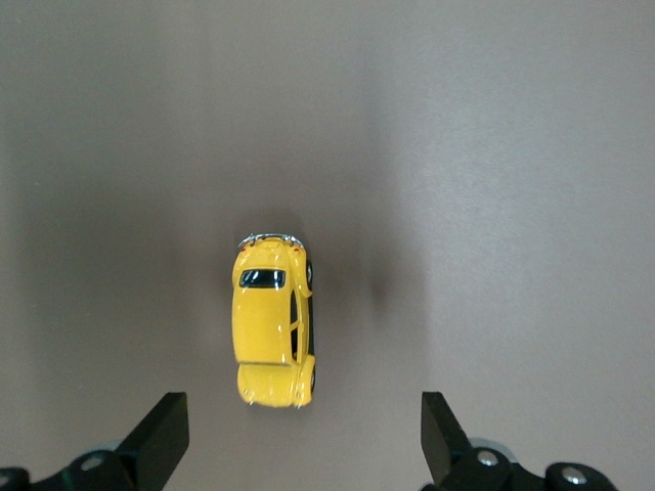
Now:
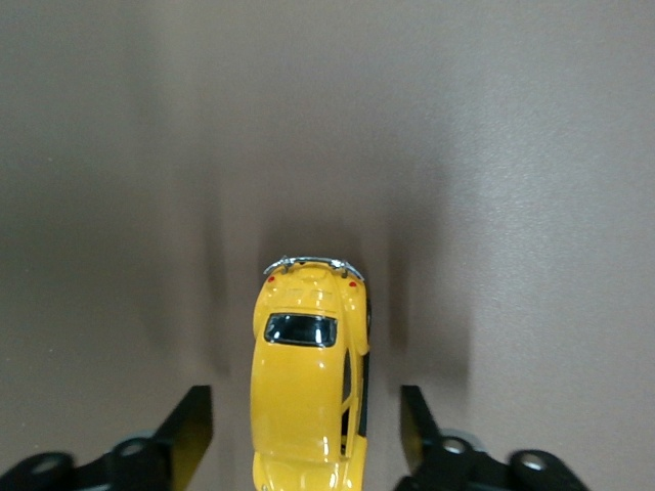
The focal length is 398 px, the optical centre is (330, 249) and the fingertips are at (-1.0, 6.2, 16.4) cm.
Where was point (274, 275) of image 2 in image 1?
[245, 247]
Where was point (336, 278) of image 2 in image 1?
[285, 246]
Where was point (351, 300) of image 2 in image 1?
[296, 259]
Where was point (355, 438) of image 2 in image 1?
[305, 354]
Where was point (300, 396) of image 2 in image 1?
[263, 320]
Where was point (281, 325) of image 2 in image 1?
[250, 277]
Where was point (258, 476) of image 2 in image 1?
[241, 383]
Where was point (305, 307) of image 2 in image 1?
[265, 265]
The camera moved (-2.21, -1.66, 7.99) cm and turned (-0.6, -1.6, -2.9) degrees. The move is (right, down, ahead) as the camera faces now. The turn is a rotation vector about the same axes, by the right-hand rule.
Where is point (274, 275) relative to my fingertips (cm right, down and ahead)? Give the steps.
Same point in image 1: (245, 247)
Lens distortion: small
With the camera's turn undone = (245, 247) rotated by (0.6, 1.6, 2.9) degrees = (257, 239)
Parallax in y = 239 − 275 = -36 px
Pixels from centre = 239 − 249 = -10 px
Depth = (focal length × move down − pixels from centre × move ahead) / parallax = (398 × (-1.66) − (-10) × 7.99) / (-36) = (-660.68 − (-79.9)) / (-36) = -580.78 / (-36) = 16.1 cm
Right of the camera = (x − centre x) × depth / focal length = (274 − 330) × 16.1 / 398 = -2.3 cm
Down from the camera = (y − centre y) × depth / focal length = (275 − 249) × 16.1 / 398 = 1.1 cm
Offset = (right, down, depth) − fingertips = (-2.3, 1.1, 16.1) − (-1.0, 6.2, 16.4) = (-1.3, -5.1, -0.3) cm
Is that point where the fingertips would close? no
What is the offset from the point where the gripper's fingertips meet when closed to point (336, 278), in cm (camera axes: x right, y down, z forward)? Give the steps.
Same point in image 1: (285, 246)
Lens distortion: small
With the camera's turn undone = (285, 246) rotated by (0.6, 1.6, 2.9) degrees = (297, 240)
Parallax in x = 297 − 336 = -39 px
Pixels from centre = 297 − 330 = -33 px
Depth = (focal length × move right − pixels from centre × move ahead) / parallax = (398 × (-2.21) − (-33) × 7.99) / (-39) = (-879.58 − (-263.67)) / (-39) = -615.91 / (-39) = 15.8 cm
Right of the camera = (x − centre x) × depth / focal length = (336 − 330) × 15.8 / 398 = 0.2 cm
Down from the camera = (y − centre y) × depth / focal length = (278 − 249) × 15.8 / 398 = 1.2 cm
Offset = (right, down, depth) − fingertips = (0.2, 1.2, 15.8) − (-1.0, 6.2, 16.4) = (1.2, -5.0, -0.6) cm
Is that point where the fingertips would close? no
